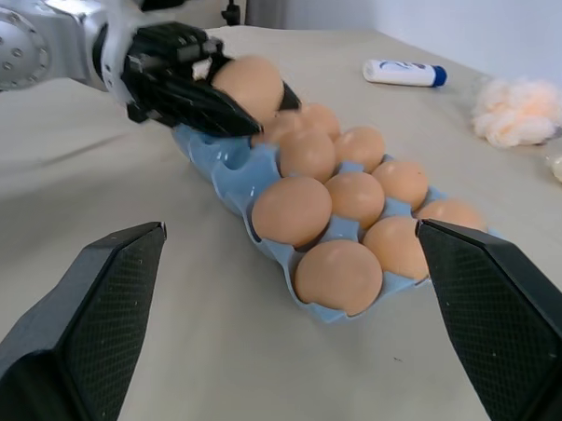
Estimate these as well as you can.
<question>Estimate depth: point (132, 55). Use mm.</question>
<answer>224</answer>
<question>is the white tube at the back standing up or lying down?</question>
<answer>It's lying on its side.</answer>
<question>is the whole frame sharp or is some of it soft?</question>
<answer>Somewhat soft, background blurrier</answer>
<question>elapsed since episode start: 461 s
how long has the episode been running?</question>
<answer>461 s</answer>
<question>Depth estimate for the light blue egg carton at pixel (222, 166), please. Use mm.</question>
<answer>241</answer>
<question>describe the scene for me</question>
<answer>A robot gripper at the upper left is holding a brown egg over a light blue tray that holds more brown eggs. The tray sits on a pale tabletop, with a white tube with a blue cap and a fluffy peach-coloured puff further back. Two dark gripper fingers come in from the lower left and right edges.</answer>
